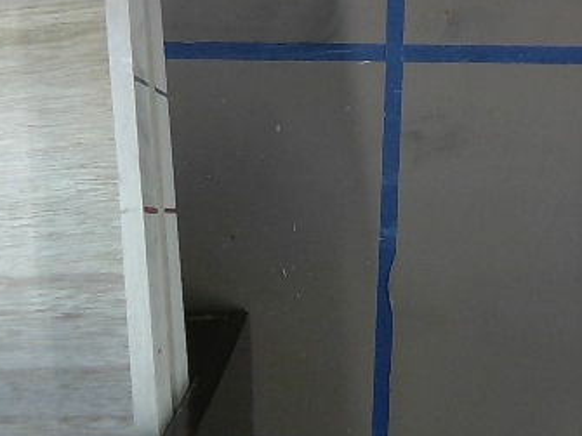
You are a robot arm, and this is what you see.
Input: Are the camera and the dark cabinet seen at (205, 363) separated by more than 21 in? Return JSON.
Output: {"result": false}
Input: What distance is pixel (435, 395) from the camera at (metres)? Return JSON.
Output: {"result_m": 0.485}
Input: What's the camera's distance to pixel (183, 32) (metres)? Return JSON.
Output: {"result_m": 0.462}
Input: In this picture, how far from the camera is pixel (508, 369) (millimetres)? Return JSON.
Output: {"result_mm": 480}
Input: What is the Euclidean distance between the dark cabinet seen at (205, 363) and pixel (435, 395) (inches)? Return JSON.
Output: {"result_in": 6.3}
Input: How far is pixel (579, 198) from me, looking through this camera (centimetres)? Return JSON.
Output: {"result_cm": 46.2}
